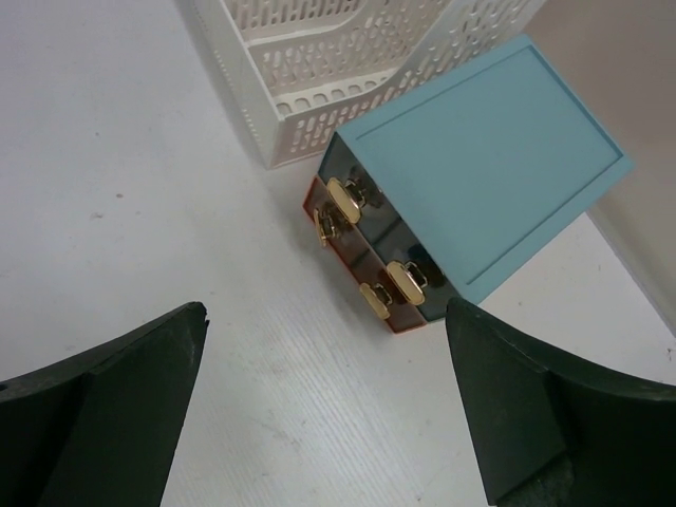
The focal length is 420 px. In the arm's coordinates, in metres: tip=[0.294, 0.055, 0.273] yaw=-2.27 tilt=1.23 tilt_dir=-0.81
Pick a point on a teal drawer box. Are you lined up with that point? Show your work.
Teal drawer box: pixel (447, 185)
Going straight down, the gripper lands at: (256, 368)
Offset right in the image ≈ 0.121 m
Offset up in the image ≈ 0.124 m
Image right, in the arm's axes = (cos(yaw), sin(yaw)) = (cos(-2.27), sin(-2.27)) = (-0.644, -0.765)
Image up, in the arm's axes = (-sin(yaw), cos(yaw)) = (0.765, -0.644)
Move = offset right * image right + offset up * image up = 0.121 * (-0.644, -0.765) + 0.124 * (0.765, -0.644) = (0.017, -0.172) m
New position = tip + move = (0.294, 0.055) + (0.017, -0.172) = (0.311, -0.117) m
Distance to move = sqrt(0.017^2 + (-0.172)^2) = 0.173 m
Lined up (within 0.02 m)? 0.173 >= 0.02, so no
